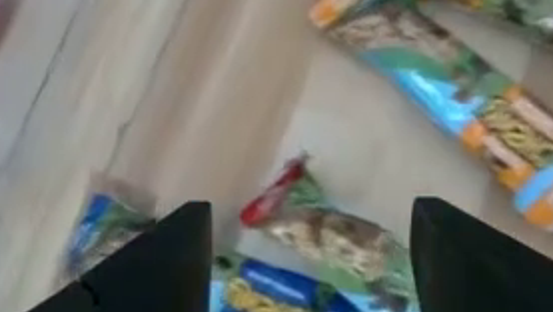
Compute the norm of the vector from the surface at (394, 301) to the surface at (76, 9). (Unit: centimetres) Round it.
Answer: 23
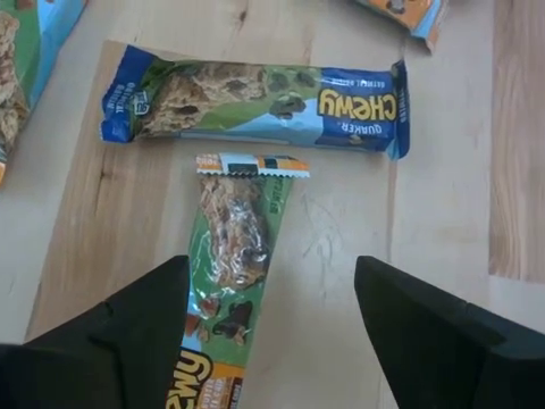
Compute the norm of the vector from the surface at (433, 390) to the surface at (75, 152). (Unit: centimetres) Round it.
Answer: 14
